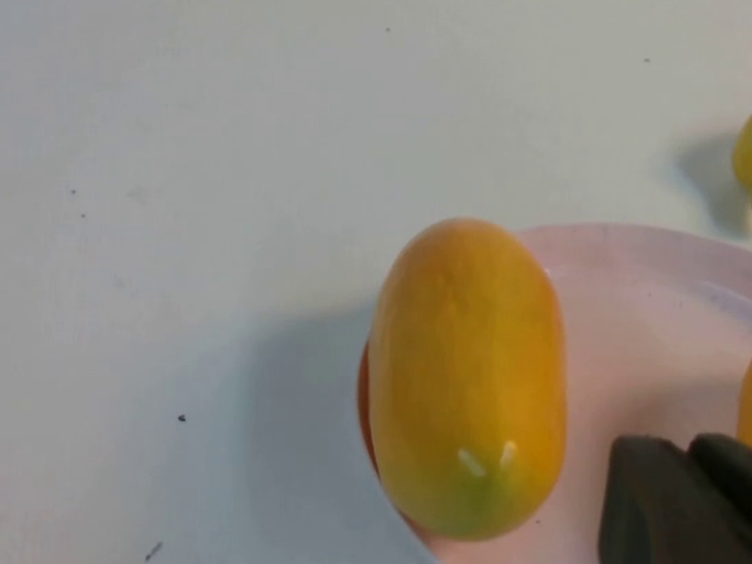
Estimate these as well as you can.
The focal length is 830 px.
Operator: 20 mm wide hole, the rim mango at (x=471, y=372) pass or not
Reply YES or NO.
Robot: NO.
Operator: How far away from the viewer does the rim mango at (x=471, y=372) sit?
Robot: 196 mm.
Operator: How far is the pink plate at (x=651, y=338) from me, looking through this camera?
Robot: 303 mm.
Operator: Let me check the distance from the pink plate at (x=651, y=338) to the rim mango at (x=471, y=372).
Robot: 134 mm.
